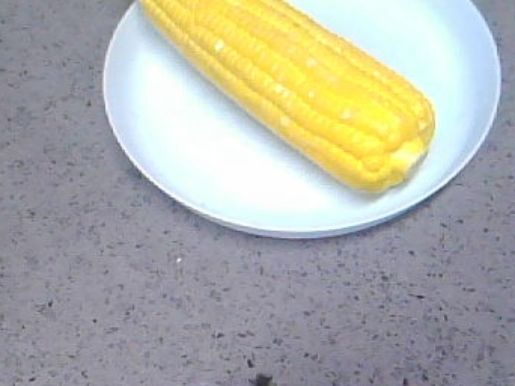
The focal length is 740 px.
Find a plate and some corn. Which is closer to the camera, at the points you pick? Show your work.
Plate: pixel (182, 133), depth ≈ 35.0 cm
Corn: pixel (313, 88), depth ≈ 30.5 cm
Comparison: 30.5 < 35.0
Answer: corn
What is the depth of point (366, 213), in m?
0.319
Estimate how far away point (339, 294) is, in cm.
31.0
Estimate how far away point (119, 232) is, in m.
0.330
